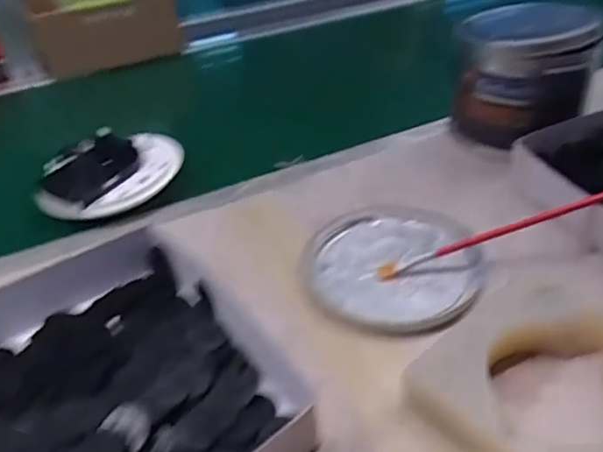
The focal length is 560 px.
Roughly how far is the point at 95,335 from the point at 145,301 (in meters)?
0.039

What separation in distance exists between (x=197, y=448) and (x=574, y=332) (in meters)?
0.231

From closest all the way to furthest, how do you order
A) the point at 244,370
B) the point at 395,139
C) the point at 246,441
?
1. the point at 246,441
2. the point at 244,370
3. the point at 395,139

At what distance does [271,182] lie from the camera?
521 millimetres

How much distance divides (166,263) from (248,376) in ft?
0.411

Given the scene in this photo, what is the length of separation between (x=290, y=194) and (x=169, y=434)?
255mm

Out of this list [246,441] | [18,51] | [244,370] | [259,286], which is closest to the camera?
[246,441]

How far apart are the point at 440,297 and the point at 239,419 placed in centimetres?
16.0

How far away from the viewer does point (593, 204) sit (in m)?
0.382

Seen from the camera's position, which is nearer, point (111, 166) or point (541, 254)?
point (541, 254)

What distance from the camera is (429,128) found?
1.876 ft

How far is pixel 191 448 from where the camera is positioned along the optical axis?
0.302m

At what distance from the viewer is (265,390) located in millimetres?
334

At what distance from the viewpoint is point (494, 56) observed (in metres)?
0.471

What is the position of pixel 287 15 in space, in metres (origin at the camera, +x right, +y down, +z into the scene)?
(-0.028, -0.423, 1.128)

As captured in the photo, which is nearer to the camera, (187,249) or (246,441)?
(246,441)

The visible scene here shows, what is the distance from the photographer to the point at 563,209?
0.385m

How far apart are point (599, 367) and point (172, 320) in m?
0.270

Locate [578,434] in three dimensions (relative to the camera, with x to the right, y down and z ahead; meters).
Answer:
(0.142, 0.107, 0.280)

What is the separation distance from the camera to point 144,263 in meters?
0.422

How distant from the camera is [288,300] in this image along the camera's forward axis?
0.380 m

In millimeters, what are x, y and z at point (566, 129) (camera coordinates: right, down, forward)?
(234, -85, 481)

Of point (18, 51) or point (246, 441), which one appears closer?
point (246, 441)
